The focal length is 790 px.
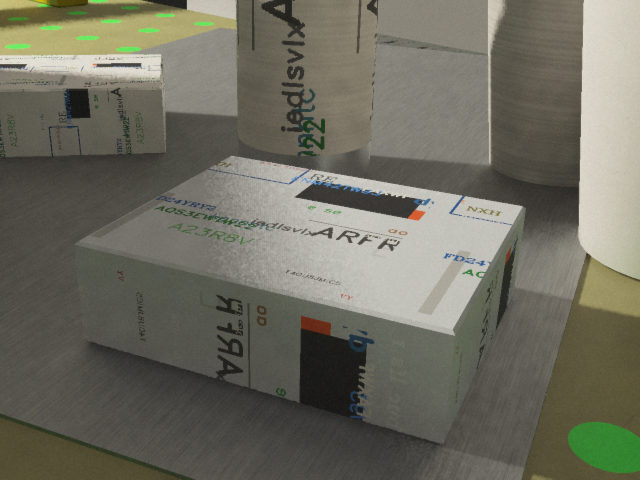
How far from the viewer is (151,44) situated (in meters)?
0.563

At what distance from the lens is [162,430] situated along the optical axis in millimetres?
169

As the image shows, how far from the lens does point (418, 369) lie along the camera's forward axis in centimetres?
16.1

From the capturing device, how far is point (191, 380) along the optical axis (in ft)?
0.609

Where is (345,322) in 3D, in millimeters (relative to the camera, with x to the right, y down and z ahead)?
(5, 17, 164)

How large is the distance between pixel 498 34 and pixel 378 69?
203 millimetres

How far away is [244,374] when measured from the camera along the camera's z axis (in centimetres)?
18.1

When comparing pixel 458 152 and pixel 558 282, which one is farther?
pixel 458 152

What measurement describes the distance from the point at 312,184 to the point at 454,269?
62 mm

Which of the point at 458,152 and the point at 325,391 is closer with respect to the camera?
the point at 325,391

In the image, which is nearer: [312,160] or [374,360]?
[374,360]

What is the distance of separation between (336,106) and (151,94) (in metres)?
0.085

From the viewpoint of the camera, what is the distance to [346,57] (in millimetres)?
282

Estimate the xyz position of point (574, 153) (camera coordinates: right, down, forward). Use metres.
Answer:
(0.099, -0.034, 0.306)

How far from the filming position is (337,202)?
215mm

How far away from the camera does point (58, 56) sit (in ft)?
1.229

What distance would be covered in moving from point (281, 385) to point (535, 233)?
0.423ft

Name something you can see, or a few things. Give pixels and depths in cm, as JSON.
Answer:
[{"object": "box", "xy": [309, 288], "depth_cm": 16.9}]
